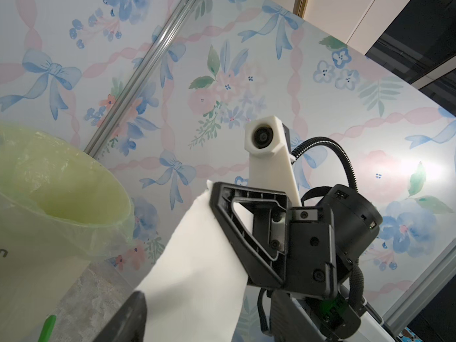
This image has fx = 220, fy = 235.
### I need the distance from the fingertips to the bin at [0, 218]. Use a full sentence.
The distance separating the bin at [0, 218] from the fingertips is 29.1 cm.

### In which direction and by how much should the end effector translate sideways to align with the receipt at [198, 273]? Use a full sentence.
The left-right offset of the receipt at [198, 273] with respect to the end effector is 0.5 cm left.

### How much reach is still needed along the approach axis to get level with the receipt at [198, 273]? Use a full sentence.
The forward offset of the receipt at [198, 273] from the gripper's fingertips along the tool axis is 1.7 cm.

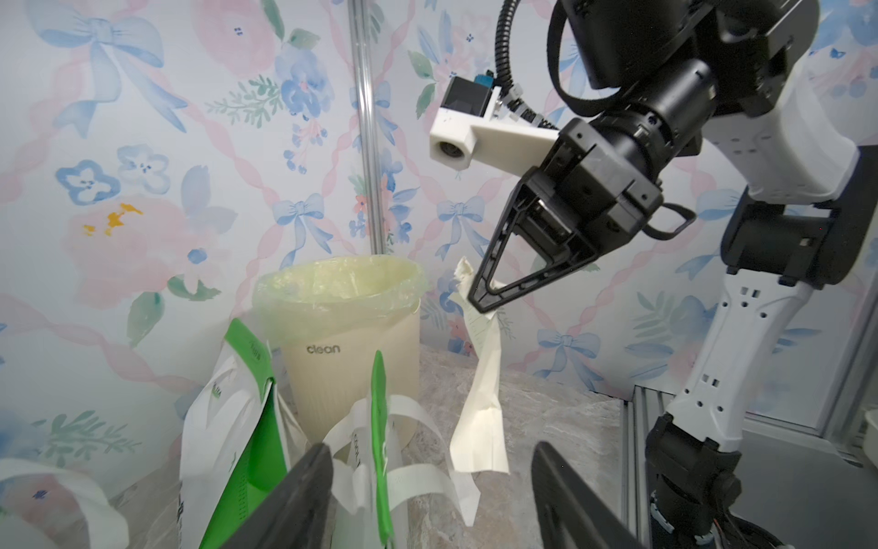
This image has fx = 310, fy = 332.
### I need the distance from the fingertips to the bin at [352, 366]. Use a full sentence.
The distance separating the bin at [352, 366] from the fingertips is 38.2 cm.

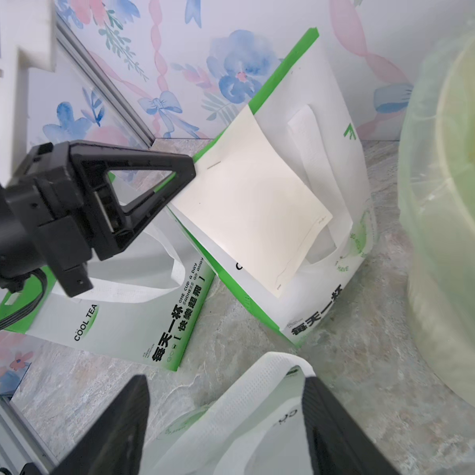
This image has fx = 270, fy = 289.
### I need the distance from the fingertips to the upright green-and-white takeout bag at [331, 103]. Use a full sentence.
The distance separating the upright green-and-white takeout bag at [331, 103] from the fingertips is 24.0 cm.

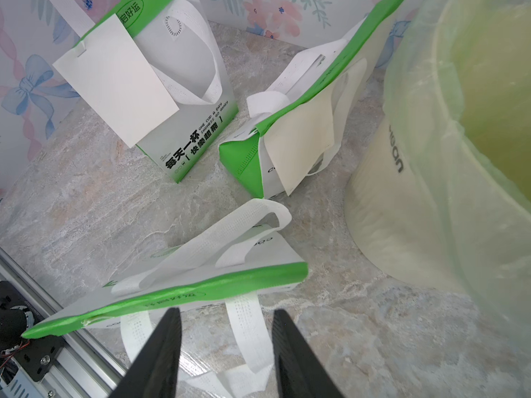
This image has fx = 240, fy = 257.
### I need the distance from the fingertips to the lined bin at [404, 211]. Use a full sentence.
The distance separating the lined bin at [404, 211] from the fingertips is 21.2 cm.

